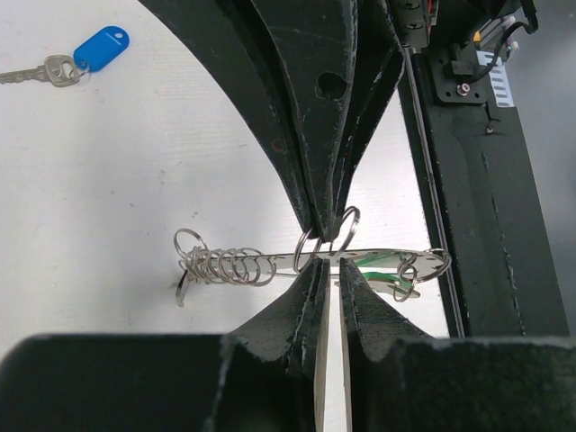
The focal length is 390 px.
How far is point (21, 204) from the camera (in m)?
0.28
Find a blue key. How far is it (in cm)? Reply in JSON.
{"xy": [106, 44], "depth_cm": 31.3}
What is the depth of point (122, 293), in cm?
28.6
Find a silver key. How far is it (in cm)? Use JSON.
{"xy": [48, 72], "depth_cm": 29.8}
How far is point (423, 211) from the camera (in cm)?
39.1
